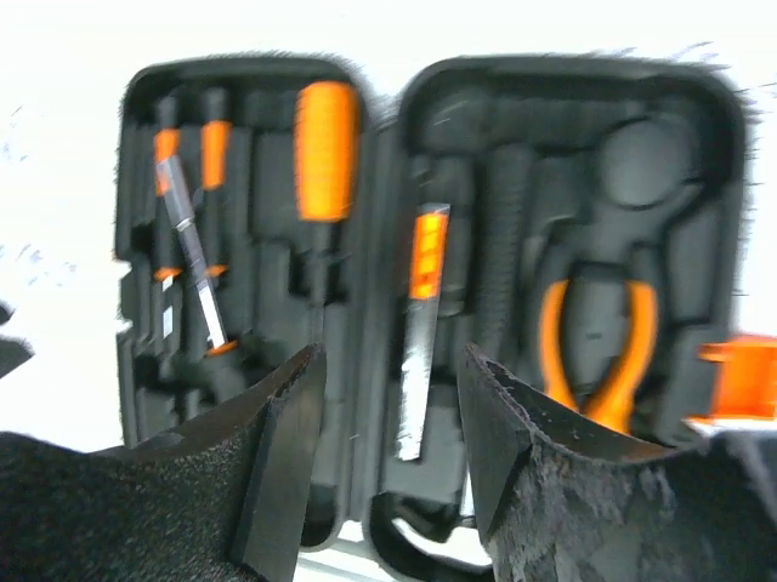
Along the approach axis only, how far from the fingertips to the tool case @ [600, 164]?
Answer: Roughly 9.0 centimeters.
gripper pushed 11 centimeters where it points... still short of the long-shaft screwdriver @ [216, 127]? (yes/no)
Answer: Yes.
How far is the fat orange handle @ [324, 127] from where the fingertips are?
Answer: Roughly 12.4 centimeters.
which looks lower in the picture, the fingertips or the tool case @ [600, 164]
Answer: The fingertips.
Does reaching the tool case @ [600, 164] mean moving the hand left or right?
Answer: Right.
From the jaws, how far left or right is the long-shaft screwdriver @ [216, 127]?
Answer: Left: 8.9 centimeters.
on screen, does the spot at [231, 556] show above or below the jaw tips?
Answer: Below.
